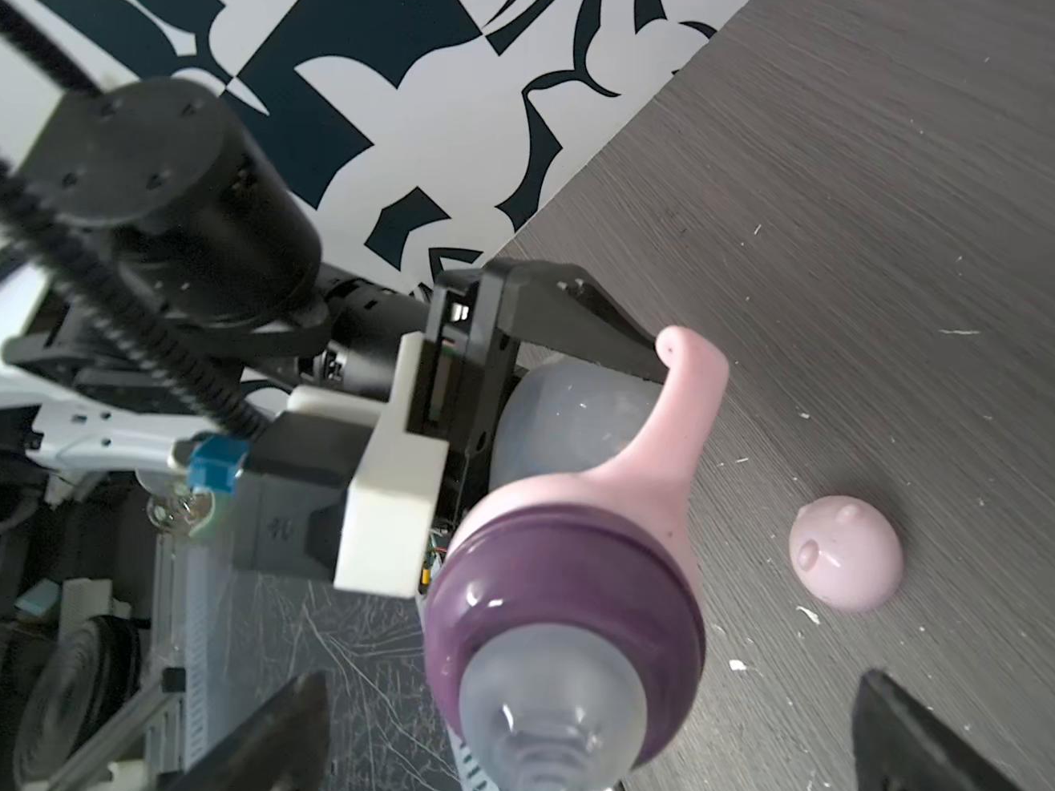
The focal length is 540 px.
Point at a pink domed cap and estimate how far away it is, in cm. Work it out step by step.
Position in the image: (847, 555)
Edge pixels: (822, 600), (870, 505)
Apparent size = sqrt((870 - 822)^2 + (600 - 505)^2) = 106 px
True size ≈ 6.2 cm
Distance = focal length * true size / apparent size = 540 * 6.2 / 106 = 31.6 cm
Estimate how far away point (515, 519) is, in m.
0.114
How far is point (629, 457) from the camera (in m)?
0.131
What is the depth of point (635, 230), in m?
0.579
